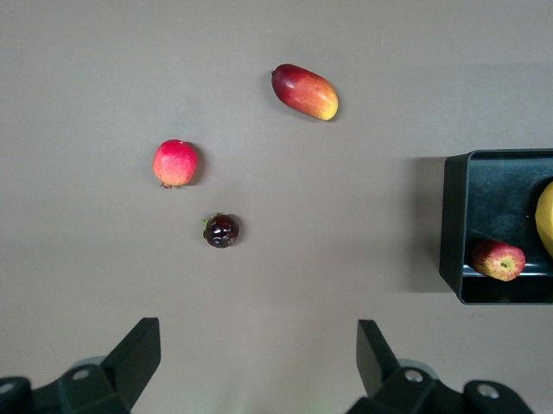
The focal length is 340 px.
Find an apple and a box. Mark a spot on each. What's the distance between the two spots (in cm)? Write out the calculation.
Apple: pixel (499, 260), depth ≈ 53.6 cm
Box: pixel (450, 225), depth ≈ 56.3 cm
Offset across the image ≈ 8.6 cm
Depth offset = 56.3 - 53.6 = 2.7 cm
Straight-line distance = sqrt(offset across the image^2 + depth offset^2) = sqrt(8.6^2 + 2.7^2) = 9.0 cm
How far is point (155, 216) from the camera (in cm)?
63.9
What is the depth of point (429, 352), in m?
0.645
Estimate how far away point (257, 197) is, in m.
0.621
